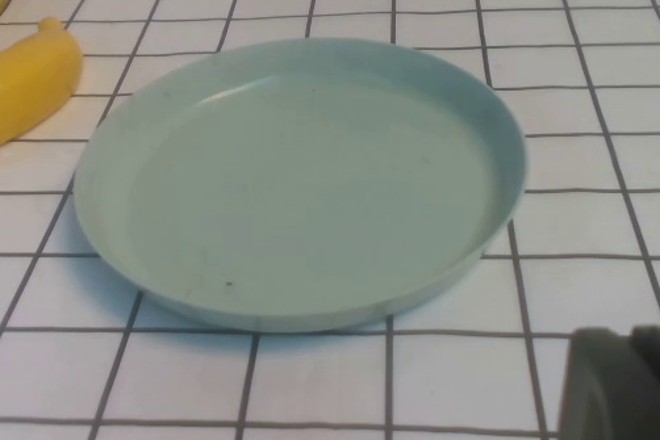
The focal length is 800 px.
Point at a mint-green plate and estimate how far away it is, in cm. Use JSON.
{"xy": [288, 185], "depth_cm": 36.8}
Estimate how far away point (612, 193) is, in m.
0.357
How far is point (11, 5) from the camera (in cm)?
53.6
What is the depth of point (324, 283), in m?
0.322
